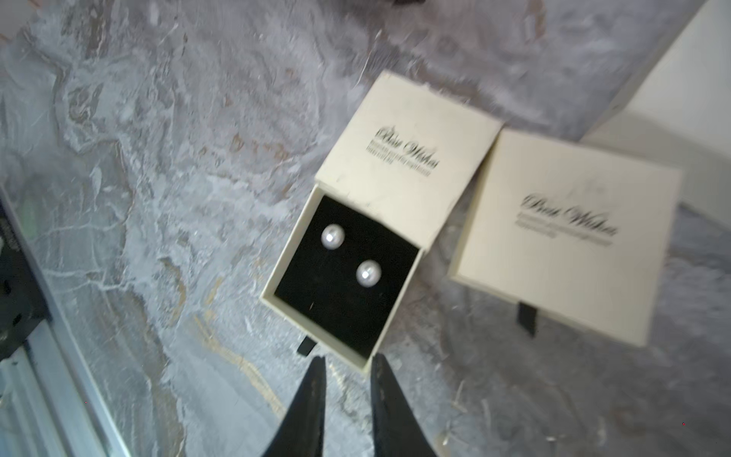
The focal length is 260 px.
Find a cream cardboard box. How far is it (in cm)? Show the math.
Location: (409, 149)
Edge pixels: (307, 334), (439, 95)
Apparent size = √((439 - 307)² + (334 - 95)²) = 273 px
True size ≈ 15.3 cm
Distance = focal length × true size / apparent size = 260 × 15.3 / 273 = 14.6 cm
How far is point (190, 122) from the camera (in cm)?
23.6
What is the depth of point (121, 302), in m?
0.212
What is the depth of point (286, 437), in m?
0.060
